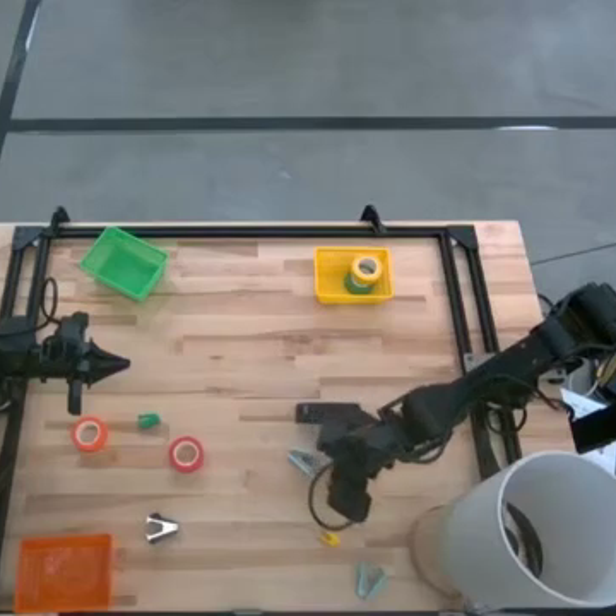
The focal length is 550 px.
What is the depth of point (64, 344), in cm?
85.6
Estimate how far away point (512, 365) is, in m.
0.681
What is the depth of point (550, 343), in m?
0.657
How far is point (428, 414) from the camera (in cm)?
72.7
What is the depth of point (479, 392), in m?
0.700
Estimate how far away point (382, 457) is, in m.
0.738
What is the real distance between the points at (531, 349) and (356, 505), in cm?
32.9
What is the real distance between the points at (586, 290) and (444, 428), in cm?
25.0
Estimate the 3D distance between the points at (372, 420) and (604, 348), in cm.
36.7
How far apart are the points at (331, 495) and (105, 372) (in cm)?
42.1
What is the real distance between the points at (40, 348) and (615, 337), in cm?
81.6
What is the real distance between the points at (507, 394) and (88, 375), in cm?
68.6
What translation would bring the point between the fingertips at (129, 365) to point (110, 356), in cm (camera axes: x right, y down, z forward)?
-3.0, -1.6, -1.2
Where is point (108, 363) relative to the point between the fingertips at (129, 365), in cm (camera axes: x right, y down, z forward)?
-3.1, -0.5, -2.4
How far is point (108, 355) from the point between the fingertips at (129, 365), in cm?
4.0
